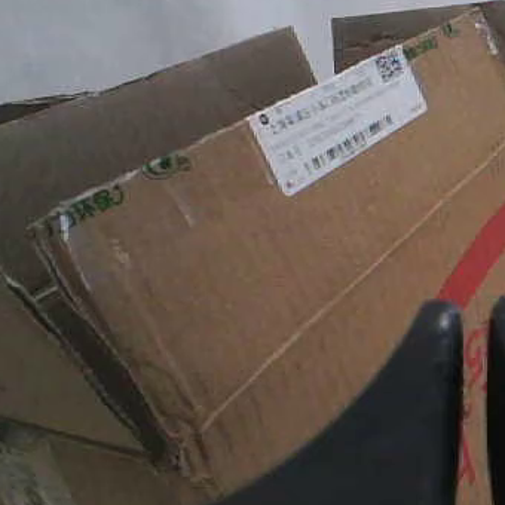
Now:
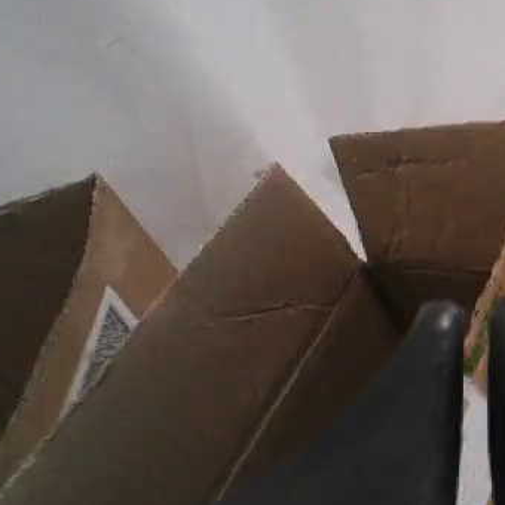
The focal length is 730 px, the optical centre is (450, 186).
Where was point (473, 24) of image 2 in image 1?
hidden
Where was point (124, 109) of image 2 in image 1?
[161, 45]
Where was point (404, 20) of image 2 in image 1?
hidden
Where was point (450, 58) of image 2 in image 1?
hidden
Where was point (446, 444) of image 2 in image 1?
on the gripper
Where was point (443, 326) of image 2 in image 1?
on the gripper
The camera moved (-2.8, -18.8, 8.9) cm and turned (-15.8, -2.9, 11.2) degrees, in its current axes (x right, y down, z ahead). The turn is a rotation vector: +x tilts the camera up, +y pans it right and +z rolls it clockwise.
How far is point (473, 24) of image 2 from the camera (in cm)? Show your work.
In image 1: hidden, so can't triangulate
Depth by eye ≈ 51.6 cm
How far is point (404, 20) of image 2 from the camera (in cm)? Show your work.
In image 1: hidden, so can't triangulate
Depth by eye ≈ 50.5 cm
